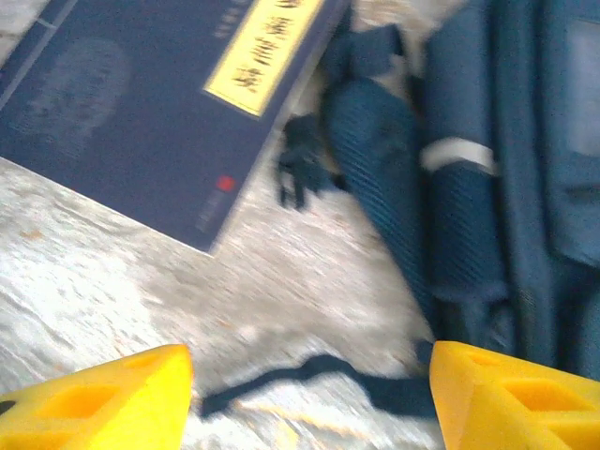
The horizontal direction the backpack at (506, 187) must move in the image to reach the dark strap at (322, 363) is left.
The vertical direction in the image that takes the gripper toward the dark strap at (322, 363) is down.
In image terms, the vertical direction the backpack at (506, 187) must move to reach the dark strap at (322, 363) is down.
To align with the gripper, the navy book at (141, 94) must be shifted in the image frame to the right.
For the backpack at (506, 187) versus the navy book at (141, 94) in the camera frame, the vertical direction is down.
